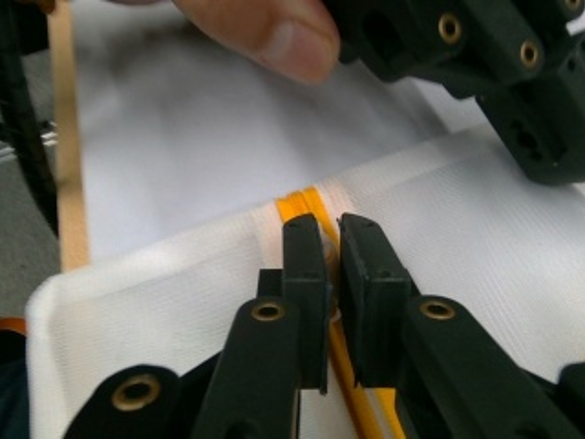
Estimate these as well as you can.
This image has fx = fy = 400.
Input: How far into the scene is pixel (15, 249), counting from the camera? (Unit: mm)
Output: 911 mm.
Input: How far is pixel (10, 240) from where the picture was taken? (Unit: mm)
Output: 926 mm.
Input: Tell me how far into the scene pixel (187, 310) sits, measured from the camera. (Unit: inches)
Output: 4.6 in.
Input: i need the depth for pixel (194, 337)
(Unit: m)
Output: 0.113 m.
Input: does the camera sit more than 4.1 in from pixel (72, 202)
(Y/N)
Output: Y.
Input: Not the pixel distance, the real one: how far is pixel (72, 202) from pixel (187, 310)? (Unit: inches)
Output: 2.7 in.
